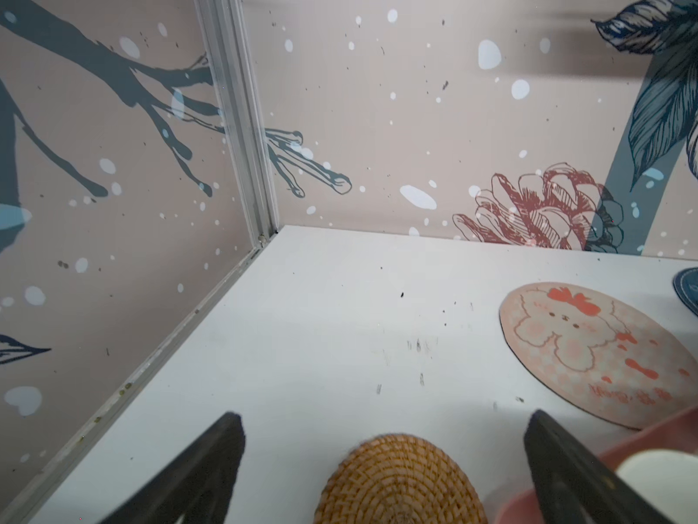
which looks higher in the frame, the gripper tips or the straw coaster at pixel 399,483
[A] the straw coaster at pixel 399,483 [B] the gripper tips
[B] the gripper tips
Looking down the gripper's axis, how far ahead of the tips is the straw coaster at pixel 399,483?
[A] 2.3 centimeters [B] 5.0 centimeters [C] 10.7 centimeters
[B] 5.0 centimeters
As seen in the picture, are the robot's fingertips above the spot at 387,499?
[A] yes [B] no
[A] yes
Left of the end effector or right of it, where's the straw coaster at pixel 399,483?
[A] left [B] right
[B] right
